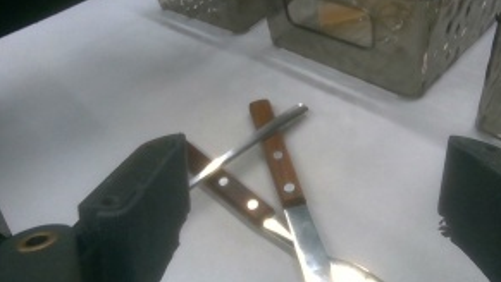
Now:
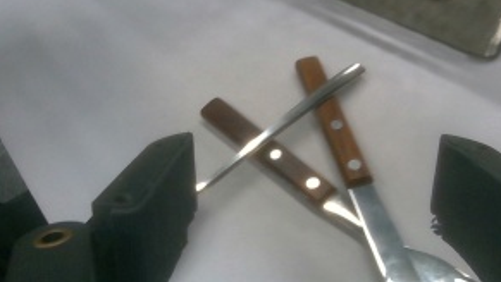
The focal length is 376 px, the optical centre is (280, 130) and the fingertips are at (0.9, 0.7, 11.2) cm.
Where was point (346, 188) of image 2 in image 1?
[283, 208]
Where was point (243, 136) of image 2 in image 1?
[199, 167]
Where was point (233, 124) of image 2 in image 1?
[191, 158]
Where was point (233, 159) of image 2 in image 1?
[190, 183]
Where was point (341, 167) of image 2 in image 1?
[279, 191]
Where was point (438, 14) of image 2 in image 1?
[370, 61]
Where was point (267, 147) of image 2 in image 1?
[217, 175]
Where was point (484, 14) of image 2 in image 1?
[403, 59]
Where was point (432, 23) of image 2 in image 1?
[368, 69]
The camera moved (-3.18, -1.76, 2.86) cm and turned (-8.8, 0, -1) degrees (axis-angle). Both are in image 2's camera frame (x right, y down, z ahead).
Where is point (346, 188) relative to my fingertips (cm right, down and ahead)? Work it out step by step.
In image 1: (283, 208)
Lens distortion: small
Without the rotation = (283, 208) rotated by (8.8, 0, 1) degrees = (282, 149)
Shift in x = 282 - 346 = -64 px
Pixels from centre = 282 - 280 = 2 px
Depth = (focal length * move right - pixels from centre * move ahead) / shift = (376 * (-3.18) - 2 * 2.86) / (-64) = (-1195.68 - 5.72) / (-64) = -1201.4 / (-64) = 18.8 cm
Right of the camera = (x - centre x) * depth / focal length = (346 - 280) * 18.8 / 376 = 3.3 cm
Down from the camera = (y - centre y) * depth / focal length = (188 - 130) * 18.8 / 376 = 2.9 cm
Offset = (right, down, depth) - fingertips = (3.3, 2.9, 18.8) - (0.9, 0.7, 11.2) = (2.4, 2.2, 7.6) cm
Between the fingers? no
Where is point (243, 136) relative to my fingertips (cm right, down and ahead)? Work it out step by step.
In image 1: (199, 167)
Lens distortion: small
Without the rotation = (199, 167) rotated by (8.8, 0, 1) degrees = (199, 108)
Shift in x = 199 - 243 = -44 px
Pixels from centre = 199 - 280 = -81 px
Depth = (focal length * move right - pixels from centre * move ahead) / shift = (376 * (-3.18) - (-81) * 2.86) / (-44) = (-1195.68 - (-231.66)) / (-44) = -964.02 / (-44) = 21.9 cm
Right of the camera = (x - centre x) * depth / focal length = (243 - 280) * 21.9 / 376 = -2.2 cm
Down from the camera = (y - centre y) * depth / focal length = (136 - 130) * 21.9 / 376 = 0.3 cm
Offset = (right, down, depth) - fingertips = (-2.2, 0.3, 21.9) - (0.9, 0.7, 11.2) = (-3.1, -0.4, 10.7) cm
Between the fingers? no
